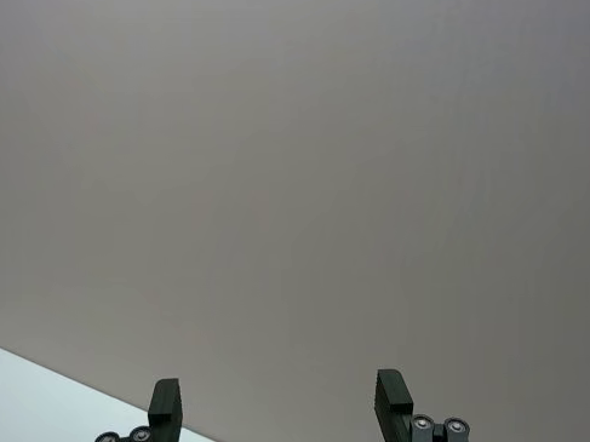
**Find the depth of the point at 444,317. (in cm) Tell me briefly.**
It's 39.5 centimetres away.

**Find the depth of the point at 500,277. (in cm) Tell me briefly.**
It's 37.5 centimetres away.

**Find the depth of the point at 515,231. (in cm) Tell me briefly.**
It's 36.8 centimetres away.

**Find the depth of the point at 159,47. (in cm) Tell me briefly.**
It's 45.9 centimetres away.

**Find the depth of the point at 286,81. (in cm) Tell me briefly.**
It's 42.4 centimetres away.

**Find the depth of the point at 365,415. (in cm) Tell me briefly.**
It's 43.2 centimetres away.

